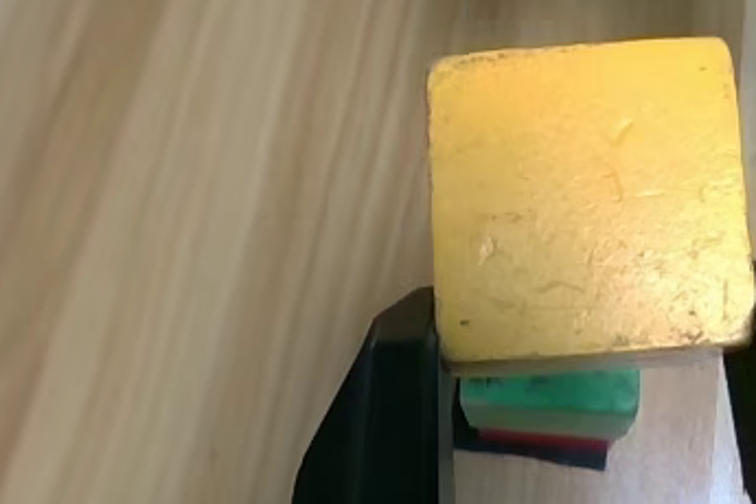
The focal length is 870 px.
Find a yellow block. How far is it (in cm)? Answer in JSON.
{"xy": [590, 198], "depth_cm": 10.9}
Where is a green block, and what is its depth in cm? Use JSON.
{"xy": [551, 399], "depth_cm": 19.7}
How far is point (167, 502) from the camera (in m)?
0.273
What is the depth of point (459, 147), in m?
0.112
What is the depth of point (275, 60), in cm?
32.9
